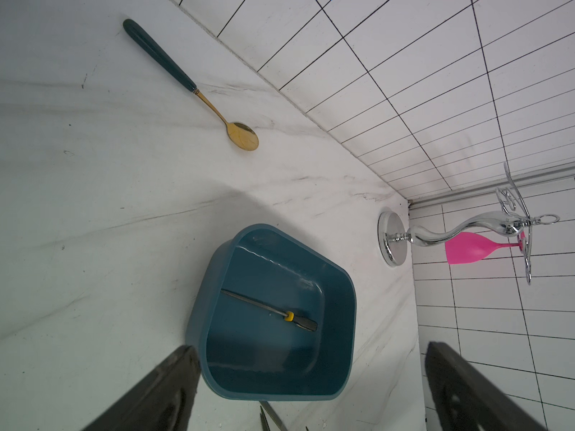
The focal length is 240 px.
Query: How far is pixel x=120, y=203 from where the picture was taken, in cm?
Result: About 25.2 cm.
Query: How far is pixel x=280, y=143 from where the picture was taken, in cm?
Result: About 43.6 cm.
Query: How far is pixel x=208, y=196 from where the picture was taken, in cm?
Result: About 32.0 cm.
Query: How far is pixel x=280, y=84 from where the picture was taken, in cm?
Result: About 46.2 cm.
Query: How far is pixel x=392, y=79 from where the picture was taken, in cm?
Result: About 43.3 cm.
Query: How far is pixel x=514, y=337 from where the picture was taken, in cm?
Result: About 61.1 cm.
